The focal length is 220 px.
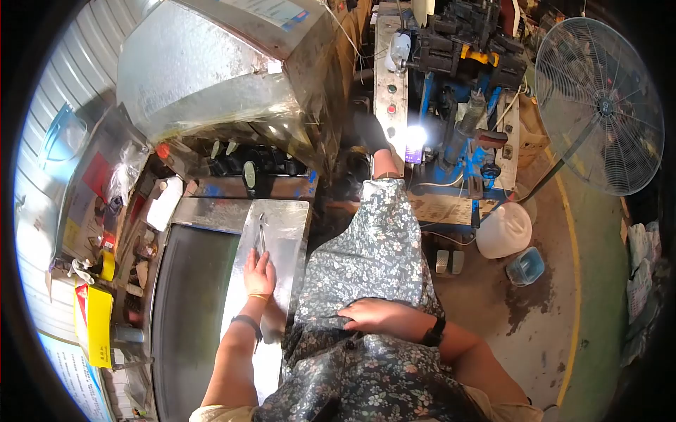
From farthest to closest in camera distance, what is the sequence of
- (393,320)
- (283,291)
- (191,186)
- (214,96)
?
(191,186)
(283,291)
(214,96)
(393,320)

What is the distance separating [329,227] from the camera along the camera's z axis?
42.61 inches

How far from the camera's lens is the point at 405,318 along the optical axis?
37.9 cm

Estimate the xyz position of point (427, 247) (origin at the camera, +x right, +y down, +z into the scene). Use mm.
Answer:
(530, 248, 1320)

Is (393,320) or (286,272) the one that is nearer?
(393,320)

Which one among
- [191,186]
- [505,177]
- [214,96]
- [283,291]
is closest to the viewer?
[214,96]

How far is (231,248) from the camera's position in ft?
2.218

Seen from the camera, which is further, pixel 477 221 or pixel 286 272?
pixel 286 272

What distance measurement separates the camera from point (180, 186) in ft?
2.635

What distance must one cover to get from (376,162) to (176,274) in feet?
2.908

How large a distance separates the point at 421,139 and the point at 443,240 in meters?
0.795

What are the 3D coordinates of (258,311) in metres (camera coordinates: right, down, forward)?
(-0.223, 0.264, 0.481)

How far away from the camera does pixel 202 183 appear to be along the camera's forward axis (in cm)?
91.1

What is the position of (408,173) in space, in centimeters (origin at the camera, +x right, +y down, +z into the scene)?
(26.4, -14.8, 88.4)

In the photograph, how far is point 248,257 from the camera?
616mm

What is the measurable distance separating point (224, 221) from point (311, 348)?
1.752 ft

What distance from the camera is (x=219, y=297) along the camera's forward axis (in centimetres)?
59.4

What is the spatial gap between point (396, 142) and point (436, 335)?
2.251 ft

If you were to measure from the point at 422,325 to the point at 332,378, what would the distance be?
0.718ft

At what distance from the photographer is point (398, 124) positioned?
784 mm

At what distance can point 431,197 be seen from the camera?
0.915 metres

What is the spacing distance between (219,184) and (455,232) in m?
1.418
